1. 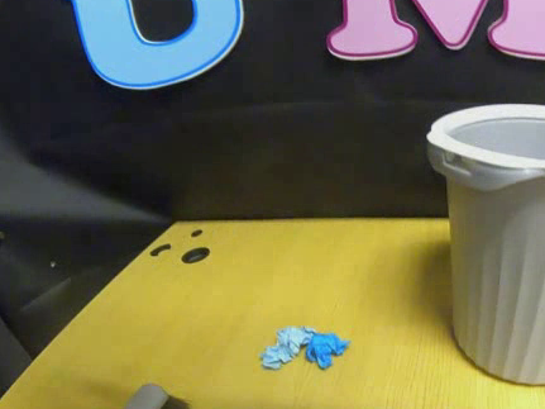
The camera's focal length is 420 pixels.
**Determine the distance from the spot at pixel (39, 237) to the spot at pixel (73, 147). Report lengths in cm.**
22.4 cm

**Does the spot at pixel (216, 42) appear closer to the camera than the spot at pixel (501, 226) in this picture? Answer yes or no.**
no

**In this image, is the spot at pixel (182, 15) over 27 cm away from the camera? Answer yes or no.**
yes

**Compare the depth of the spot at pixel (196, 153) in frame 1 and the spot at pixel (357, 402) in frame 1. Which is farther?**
the spot at pixel (196, 153) in frame 1

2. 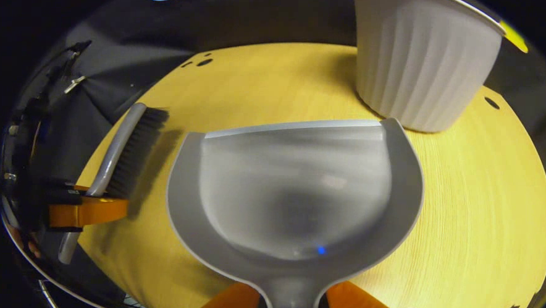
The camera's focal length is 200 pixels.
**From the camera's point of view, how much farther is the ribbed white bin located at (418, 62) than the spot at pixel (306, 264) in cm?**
2.4 cm

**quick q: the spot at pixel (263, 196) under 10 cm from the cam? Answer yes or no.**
no

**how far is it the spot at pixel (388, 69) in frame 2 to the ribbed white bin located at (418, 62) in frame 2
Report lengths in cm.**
4.4 cm

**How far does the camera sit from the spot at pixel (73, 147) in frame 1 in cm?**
76.4 cm

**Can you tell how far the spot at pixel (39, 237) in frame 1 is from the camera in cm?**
77.5 cm

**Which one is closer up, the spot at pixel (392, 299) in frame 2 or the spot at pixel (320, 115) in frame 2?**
the spot at pixel (392, 299) in frame 2

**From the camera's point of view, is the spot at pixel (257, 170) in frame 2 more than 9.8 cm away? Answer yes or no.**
yes

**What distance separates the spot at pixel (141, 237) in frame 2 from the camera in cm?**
21.3 cm

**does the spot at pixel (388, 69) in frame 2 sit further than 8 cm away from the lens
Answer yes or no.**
yes

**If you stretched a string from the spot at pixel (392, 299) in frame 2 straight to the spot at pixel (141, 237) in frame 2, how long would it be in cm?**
32.3 cm

